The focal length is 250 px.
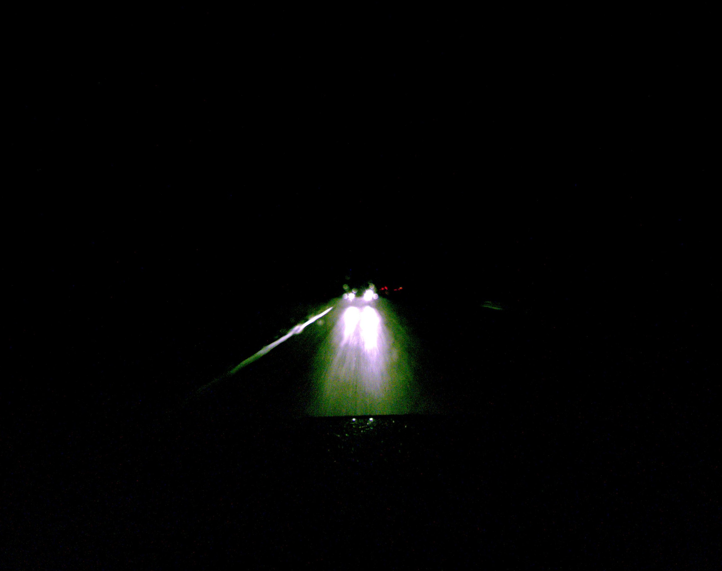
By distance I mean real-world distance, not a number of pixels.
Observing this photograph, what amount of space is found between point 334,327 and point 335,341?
8.80ft

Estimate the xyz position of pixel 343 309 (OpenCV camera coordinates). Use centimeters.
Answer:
(-136, 156, 1845)

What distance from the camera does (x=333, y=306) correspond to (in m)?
20.3

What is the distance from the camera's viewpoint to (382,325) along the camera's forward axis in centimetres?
1078

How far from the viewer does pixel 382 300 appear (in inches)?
1091

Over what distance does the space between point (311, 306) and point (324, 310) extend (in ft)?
6.90

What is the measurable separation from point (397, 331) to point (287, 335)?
3.91 meters

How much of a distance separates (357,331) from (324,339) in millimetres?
1632

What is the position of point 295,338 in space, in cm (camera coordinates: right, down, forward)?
(-230, 171, 868)

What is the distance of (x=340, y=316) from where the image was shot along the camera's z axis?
14671mm

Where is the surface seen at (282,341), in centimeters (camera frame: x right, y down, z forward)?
(-242, 162, 765)

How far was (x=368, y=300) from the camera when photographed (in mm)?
24261

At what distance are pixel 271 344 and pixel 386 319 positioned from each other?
675 cm

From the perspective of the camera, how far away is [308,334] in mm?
9167

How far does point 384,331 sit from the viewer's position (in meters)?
9.29

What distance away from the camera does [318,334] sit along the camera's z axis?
907 cm

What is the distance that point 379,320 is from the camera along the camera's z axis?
40.2ft
